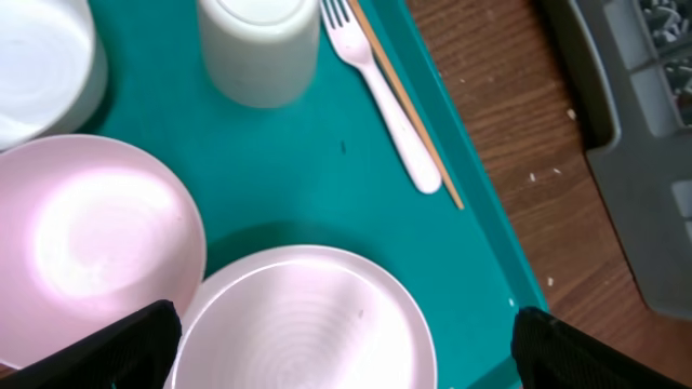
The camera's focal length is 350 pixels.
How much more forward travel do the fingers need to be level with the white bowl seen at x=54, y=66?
15.5 centimeters more.
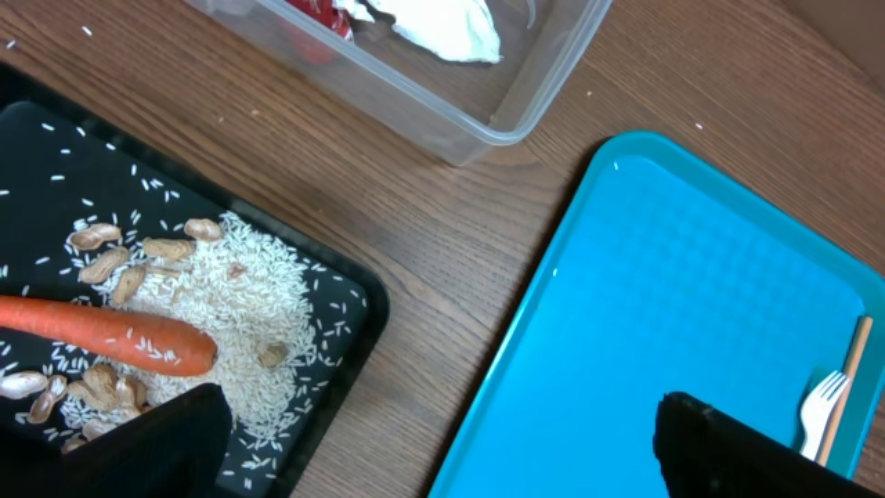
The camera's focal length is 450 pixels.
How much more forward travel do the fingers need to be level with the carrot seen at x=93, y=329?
13.4 centimeters more.
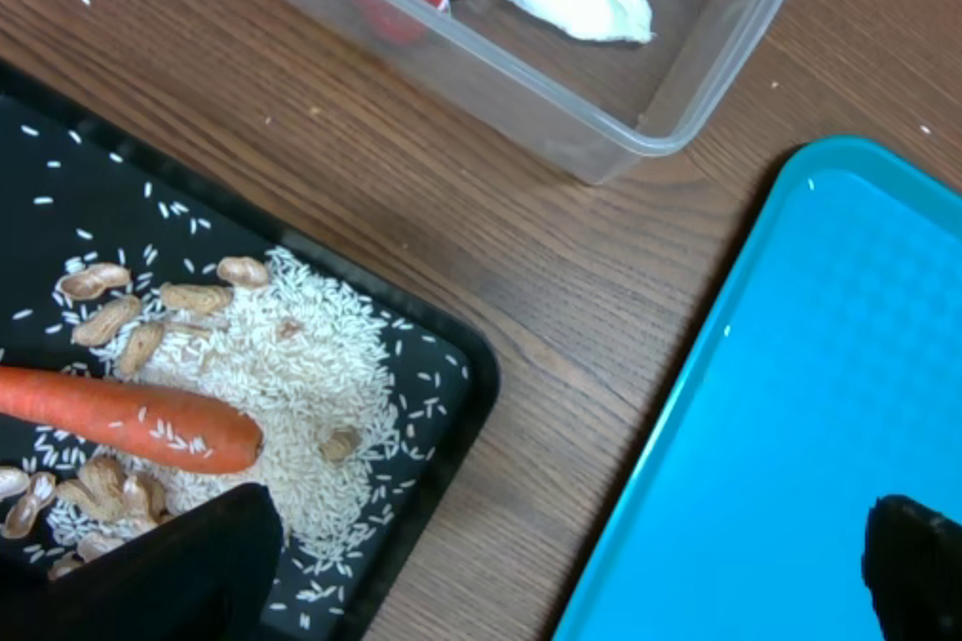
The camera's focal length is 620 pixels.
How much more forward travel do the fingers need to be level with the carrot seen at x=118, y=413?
13.3 centimeters more.
